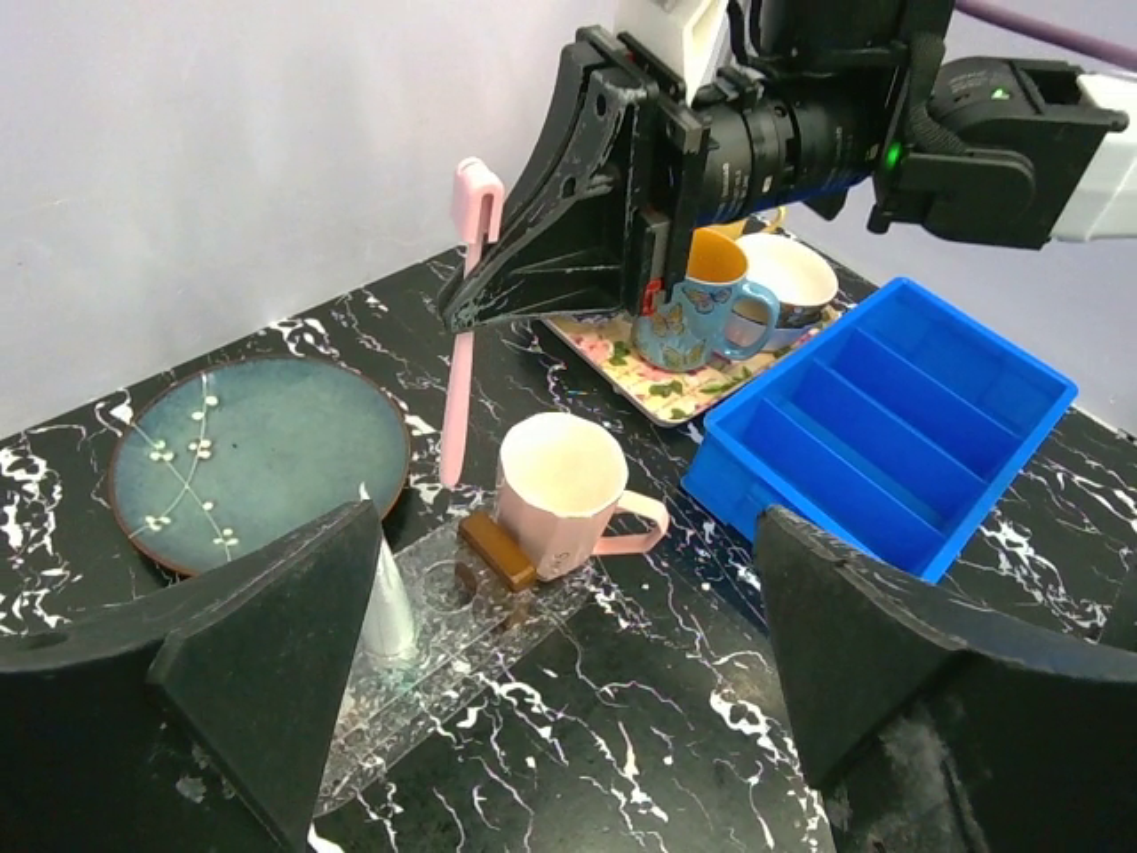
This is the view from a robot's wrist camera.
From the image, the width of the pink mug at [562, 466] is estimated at 88 mm.
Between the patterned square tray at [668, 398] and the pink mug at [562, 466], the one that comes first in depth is the pink mug.
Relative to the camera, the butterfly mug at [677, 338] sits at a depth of 651 mm.
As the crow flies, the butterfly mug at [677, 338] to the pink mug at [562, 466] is 255 mm.
